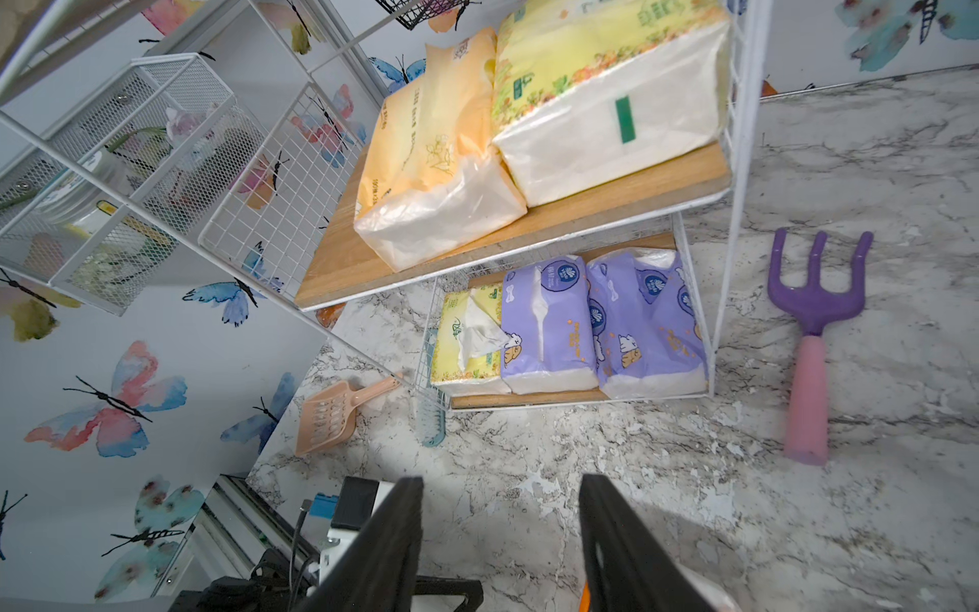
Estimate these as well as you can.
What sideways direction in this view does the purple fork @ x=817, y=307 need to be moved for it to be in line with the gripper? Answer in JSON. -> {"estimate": "left"}
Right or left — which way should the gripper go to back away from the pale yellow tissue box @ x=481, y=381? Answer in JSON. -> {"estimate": "right"}
